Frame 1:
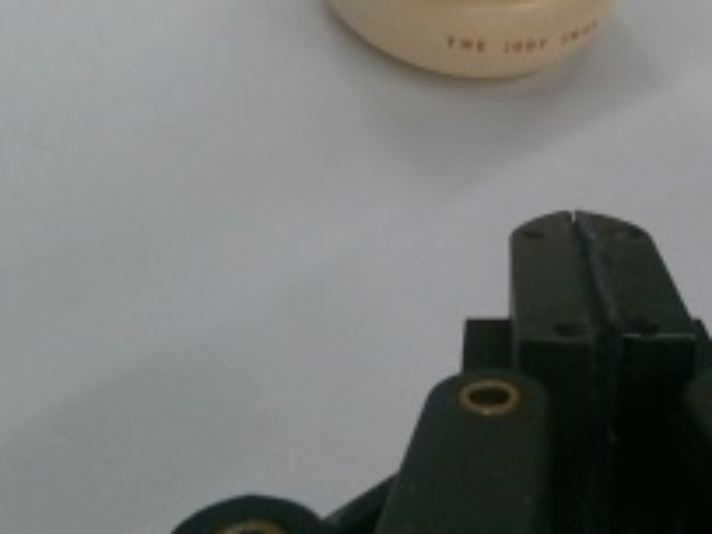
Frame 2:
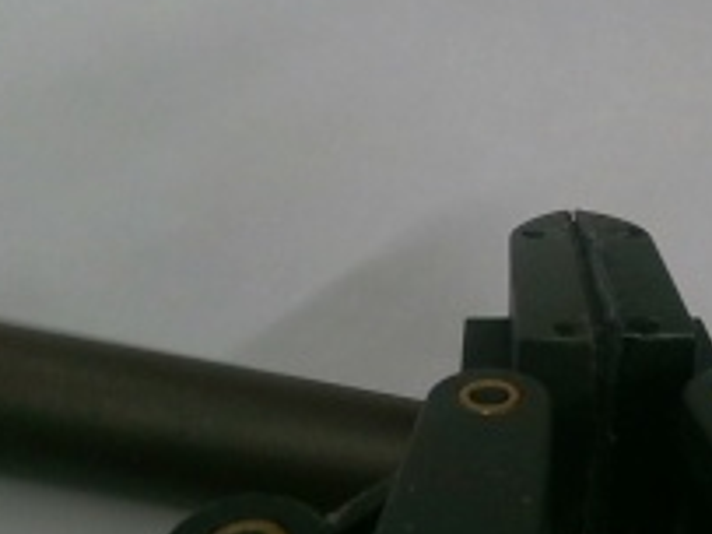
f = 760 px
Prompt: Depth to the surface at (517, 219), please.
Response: 130 mm

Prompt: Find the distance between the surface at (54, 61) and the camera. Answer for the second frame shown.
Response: 141 mm

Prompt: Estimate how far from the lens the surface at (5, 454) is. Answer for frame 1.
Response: 177 mm

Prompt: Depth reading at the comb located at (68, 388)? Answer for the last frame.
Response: 110 mm

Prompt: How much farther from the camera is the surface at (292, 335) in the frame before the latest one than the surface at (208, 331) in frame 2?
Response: 73 mm

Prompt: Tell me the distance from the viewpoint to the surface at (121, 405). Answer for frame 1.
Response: 184 mm

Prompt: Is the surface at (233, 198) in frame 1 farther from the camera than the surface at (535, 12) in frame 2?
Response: Yes

